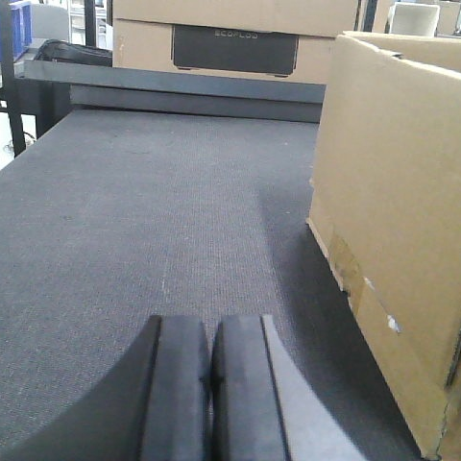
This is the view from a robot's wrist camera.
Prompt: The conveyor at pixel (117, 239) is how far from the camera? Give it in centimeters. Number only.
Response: 48.3

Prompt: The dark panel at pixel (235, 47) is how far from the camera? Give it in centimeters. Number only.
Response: 99.2

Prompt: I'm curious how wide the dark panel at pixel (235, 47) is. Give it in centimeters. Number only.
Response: 7.9

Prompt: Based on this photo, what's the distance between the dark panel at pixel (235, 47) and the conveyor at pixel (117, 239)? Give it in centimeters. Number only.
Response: 64.7

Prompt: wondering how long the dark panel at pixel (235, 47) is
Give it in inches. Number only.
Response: 10.2

